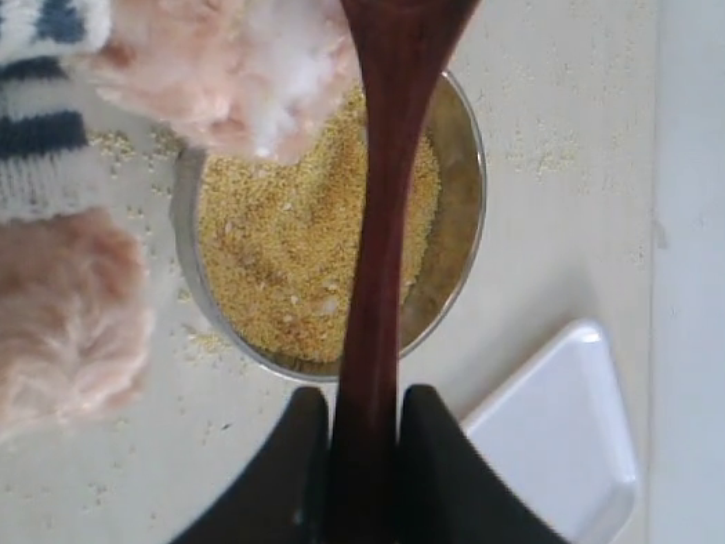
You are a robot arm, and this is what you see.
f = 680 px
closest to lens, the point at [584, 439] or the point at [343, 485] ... the point at [343, 485]
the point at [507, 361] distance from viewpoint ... 17 inches
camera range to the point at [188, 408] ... 12 inches
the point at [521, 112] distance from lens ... 16 inches
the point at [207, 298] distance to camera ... 9 inches
